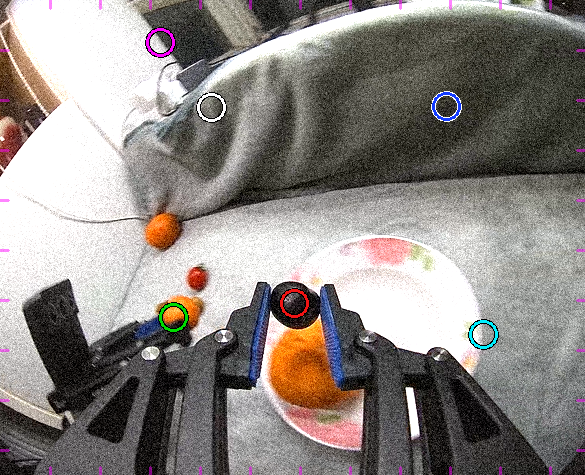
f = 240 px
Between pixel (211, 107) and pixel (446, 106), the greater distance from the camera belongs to pixel (211, 107).
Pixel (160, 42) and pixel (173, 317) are 0.71 metres apart.
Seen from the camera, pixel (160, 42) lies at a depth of 0.43 metres.
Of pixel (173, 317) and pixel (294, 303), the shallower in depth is pixel (294, 303).
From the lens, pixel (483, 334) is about 0.14 metres away.
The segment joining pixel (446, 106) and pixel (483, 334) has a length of 0.21 metres.
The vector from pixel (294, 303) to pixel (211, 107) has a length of 0.26 metres.
